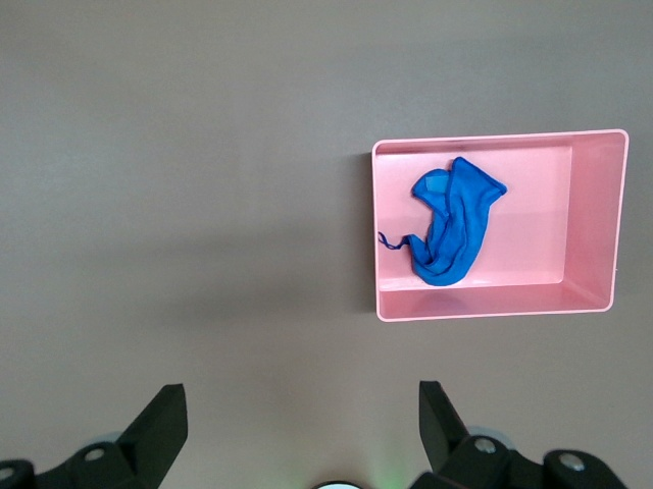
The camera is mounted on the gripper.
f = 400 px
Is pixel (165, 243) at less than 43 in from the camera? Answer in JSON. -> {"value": true}
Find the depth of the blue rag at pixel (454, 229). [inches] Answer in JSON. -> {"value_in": 23.2}
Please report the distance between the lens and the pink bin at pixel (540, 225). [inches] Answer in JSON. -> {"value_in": 24.0}
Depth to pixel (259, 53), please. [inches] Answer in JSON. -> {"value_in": 22.3}
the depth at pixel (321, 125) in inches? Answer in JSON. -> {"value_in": 23.0}
